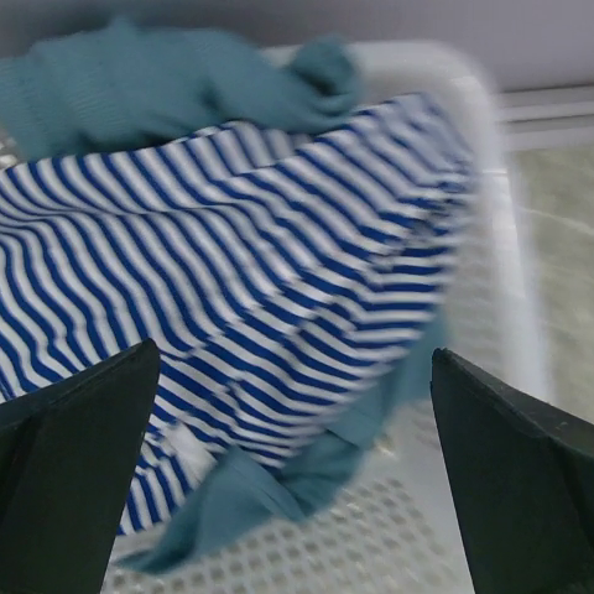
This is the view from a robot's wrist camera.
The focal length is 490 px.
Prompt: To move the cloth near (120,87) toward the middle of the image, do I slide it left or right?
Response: right

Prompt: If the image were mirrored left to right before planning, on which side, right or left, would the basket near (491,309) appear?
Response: left

